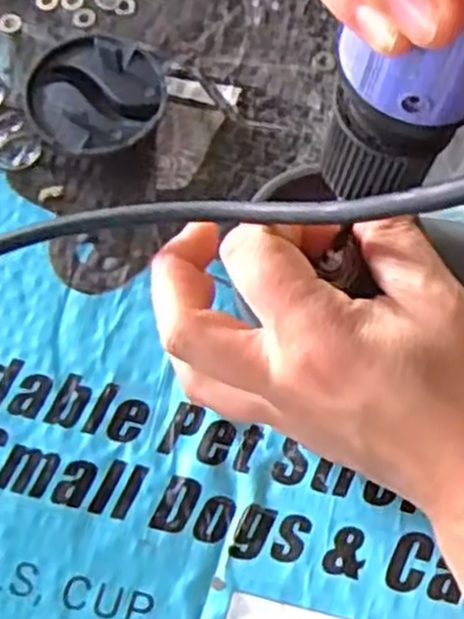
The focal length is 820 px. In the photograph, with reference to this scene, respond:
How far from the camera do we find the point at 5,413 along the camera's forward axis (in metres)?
0.322

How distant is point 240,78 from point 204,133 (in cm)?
3.2

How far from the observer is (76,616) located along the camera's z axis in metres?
0.294

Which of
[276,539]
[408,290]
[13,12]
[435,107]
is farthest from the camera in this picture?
[13,12]

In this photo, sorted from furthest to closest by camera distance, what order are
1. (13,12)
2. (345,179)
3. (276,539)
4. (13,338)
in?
(13,12) → (13,338) → (276,539) → (345,179)

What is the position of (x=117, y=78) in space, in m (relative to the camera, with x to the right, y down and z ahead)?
(-0.047, -0.097, 0.356)

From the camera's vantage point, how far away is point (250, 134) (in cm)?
36.1

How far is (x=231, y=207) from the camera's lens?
0.259m

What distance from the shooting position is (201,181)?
35.2 cm

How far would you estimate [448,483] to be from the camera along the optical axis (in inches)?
9.57

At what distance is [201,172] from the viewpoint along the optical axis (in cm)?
35.4

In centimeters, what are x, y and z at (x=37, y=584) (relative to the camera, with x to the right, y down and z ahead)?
(-6.9, 9.9, 29.9)

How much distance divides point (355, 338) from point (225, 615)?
12.0 centimetres

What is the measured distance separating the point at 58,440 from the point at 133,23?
192mm

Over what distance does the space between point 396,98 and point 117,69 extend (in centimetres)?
19.8

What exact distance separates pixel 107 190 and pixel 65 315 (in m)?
0.055

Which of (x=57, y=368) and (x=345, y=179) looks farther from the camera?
(x=57, y=368)

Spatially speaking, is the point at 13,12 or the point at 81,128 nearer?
the point at 81,128

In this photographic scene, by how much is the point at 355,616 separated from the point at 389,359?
104mm

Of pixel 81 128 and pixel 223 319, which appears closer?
pixel 223 319

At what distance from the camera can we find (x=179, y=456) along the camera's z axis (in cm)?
31.2

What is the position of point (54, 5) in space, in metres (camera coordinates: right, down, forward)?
(-0.080, -0.138, 0.389)

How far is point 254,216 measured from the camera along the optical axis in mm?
255
